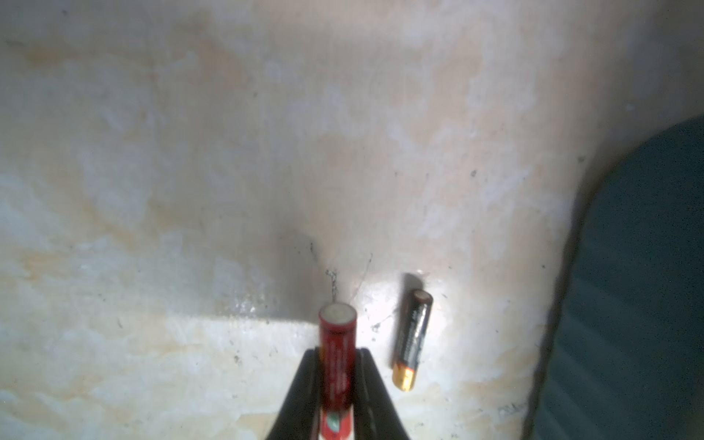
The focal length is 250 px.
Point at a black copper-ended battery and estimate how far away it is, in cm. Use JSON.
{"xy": [419, 304], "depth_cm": 10.1}
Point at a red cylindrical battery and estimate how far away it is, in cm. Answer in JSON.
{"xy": [331, 343], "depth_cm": 8.2}
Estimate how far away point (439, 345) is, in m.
0.117
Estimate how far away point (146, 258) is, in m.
0.098
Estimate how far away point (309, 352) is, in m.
0.092
